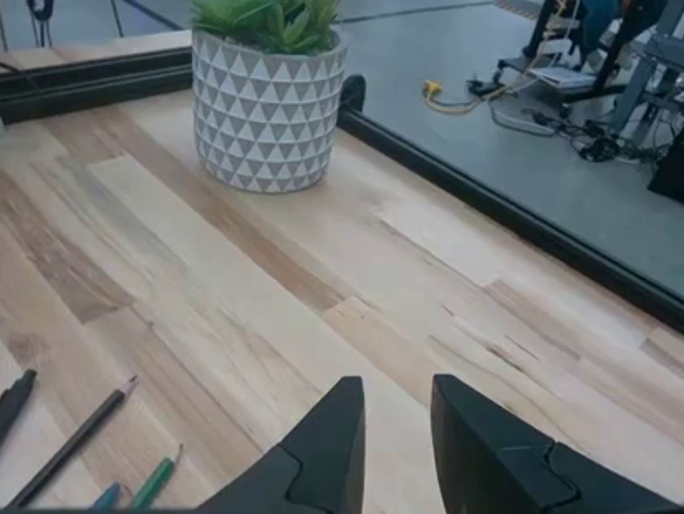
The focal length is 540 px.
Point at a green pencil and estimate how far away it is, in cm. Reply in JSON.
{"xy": [154, 483], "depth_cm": 27.7}
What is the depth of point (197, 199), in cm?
47.9
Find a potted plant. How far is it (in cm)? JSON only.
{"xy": [269, 48], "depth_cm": 42.8}
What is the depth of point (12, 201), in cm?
43.8
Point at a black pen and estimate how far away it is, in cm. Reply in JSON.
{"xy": [7, 408], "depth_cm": 29.3}
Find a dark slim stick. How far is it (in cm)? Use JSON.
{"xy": [115, 400], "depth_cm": 31.0}
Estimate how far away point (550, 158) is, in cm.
273.1
